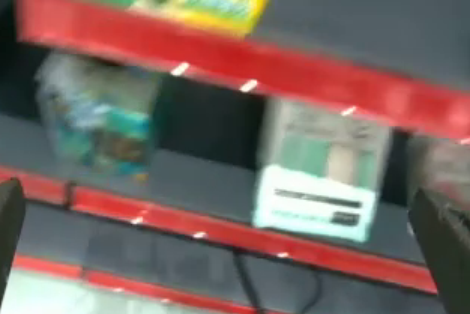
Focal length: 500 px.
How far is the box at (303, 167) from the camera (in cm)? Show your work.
Actual size ~ 18.0 cm
Endpoints: (262, 161), (380, 179)
Apparent size = sqrt((380 - 262)**2 + (179 - 161)**2) = 119 px
Depth = focal length * actual size / apparent size = 500 * 18.0 / 119 = 75.6 cm
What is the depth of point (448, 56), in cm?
38.9
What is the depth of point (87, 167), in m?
0.745
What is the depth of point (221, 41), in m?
0.377
